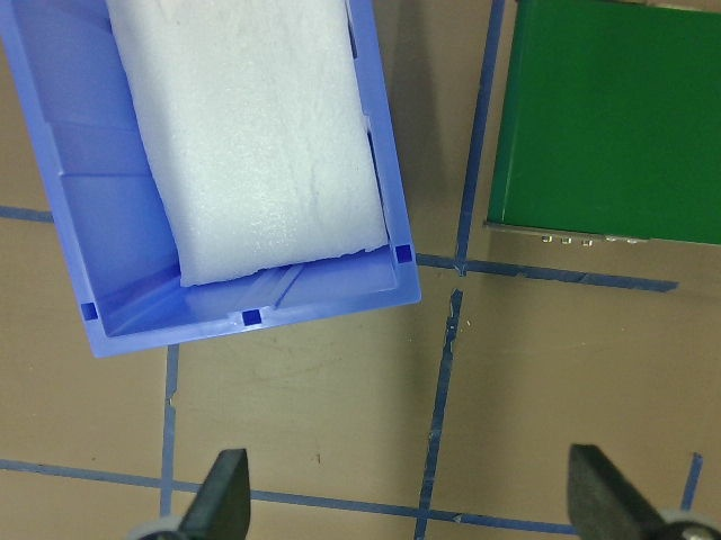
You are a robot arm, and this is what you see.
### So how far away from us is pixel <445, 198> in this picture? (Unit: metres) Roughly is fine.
about 0.43 m

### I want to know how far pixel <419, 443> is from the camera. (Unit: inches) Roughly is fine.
about 19 in

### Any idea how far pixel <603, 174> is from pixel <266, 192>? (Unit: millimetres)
about 242 mm

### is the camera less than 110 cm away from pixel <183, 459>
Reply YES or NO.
YES

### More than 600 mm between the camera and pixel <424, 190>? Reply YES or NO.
NO

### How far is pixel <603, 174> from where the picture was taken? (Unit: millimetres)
about 356 mm

